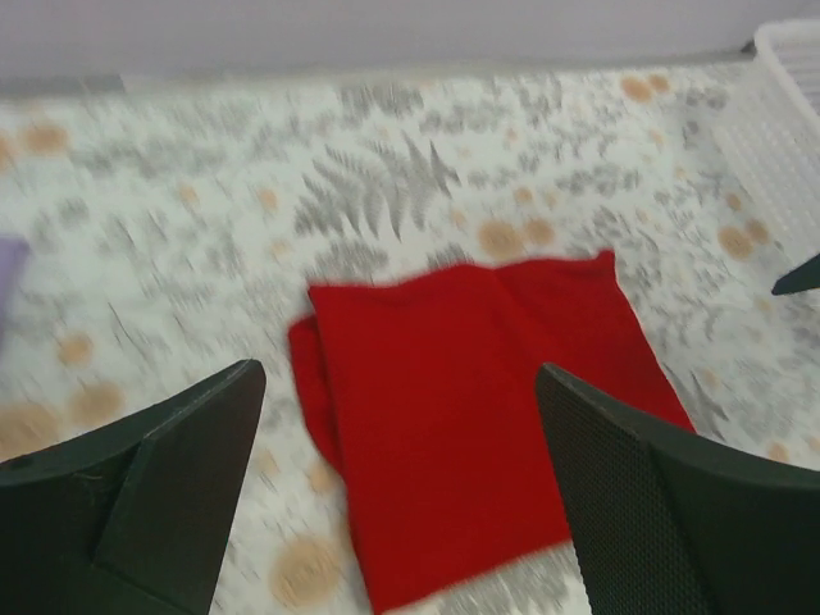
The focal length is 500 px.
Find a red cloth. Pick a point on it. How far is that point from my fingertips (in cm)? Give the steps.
Where the fingertips would meet: pixel (395, 373), depth: about 14.9 cm
Red cloth: pixel (414, 372), depth: about 34.8 cm
Ahead = object depth - fingertip depth = 34.8 - 14.9 = 19.9 cm
Right of the fingertips: about 1.1 cm
Down from the fingertips: about 2.3 cm
Distance = sqrt(ahead^2 + right^2 + down^2) = sqrt(19.9^2 + 1.1^2 + 2.3^2) = 20.1 cm
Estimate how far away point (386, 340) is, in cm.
35.2
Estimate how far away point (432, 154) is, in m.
0.444
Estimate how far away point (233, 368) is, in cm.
13.4
